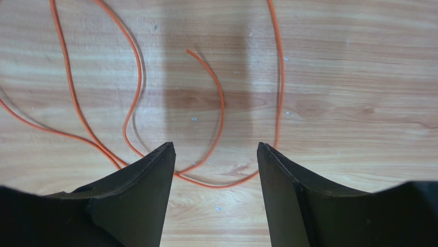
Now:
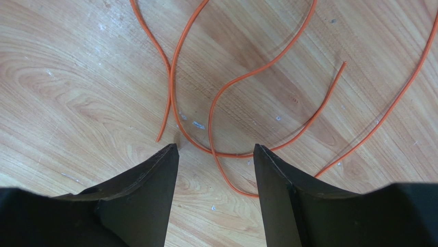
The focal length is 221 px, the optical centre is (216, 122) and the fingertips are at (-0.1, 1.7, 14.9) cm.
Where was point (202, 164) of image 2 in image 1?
[176, 185]
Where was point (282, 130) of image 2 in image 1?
[207, 124]
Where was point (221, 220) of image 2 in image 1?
[234, 212]
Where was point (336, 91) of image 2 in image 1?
[216, 66]
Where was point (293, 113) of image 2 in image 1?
[201, 107]
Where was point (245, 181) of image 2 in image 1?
[220, 176]
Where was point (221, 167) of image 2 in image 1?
[191, 179]
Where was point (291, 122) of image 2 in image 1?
[207, 114]
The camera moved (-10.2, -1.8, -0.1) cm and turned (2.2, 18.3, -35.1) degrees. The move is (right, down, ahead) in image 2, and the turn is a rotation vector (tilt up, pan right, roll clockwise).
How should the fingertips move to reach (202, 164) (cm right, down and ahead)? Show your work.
In image 1: (176, 185)
Lens distortion: small
Without the rotation = (176, 185) rotated by (-2.2, -18.3, 35.1) degrees = (61, 140)
Disparity in x = 61 - 202 = -141 px
Pixels from centre = 61 - 216 = -155 px
Depth = (focal length * move right - pixels from centre * move ahead) / disparity = (221 * (-10.2) - (-155) * (-0.1)) / (-141) = (-2254.2 - 15.5) / (-141) = -2269.7 / (-141) = 16.1 cm
Right of the camera = (x - centre x) * depth / focal length = (202 - 216) * 16.1 / 221 = -1.0 cm
Down from the camera = (y - centre y) * depth / focal length = (164 - 122) * 16.1 / 221 = 3.1 cm
From the fingertips = (right, down, depth) - fingertips = (-1.0, 3.1, 16.1) - (-0.1, 1.7, 14.9) = (-0.9, 1.4, 1.2) cm
Between the fingers? maybe
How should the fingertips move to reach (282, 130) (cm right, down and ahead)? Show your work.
In image 1: (207, 124)
Lens distortion: small
Without the rotation = (207, 124) rotated by (-2.2, -18.3, 35.1) degrees = (135, 104)
Disparity in x = 135 - 282 = -147 px
Pixels from centre = 135 - 216 = -81 px
Depth = (focal length * move right - pixels from centre * move ahead) / disparity = (221 * (-10.2) - (-81) * (-0.1)) / (-147) = (-2254.2 - 8.1) / (-147) = -2262.3 / (-147) = 15.4 cm
Right of the camera = (x - centre x) * depth / focal length = (282 - 216) * 15.4 / 221 = 4.6 cm
Down from the camera = (y - centre y) * depth / focal length = (130 - 122) * 15.4 / 221 = 0.6 cm
From the fingertips = (right, down, depth) - fingertips = (4.6, 0.6, 15.4) - (-0.1, 1.7, 14.9) = (4.7, -1.1, 0.5) cm
Between the fingers? maybe
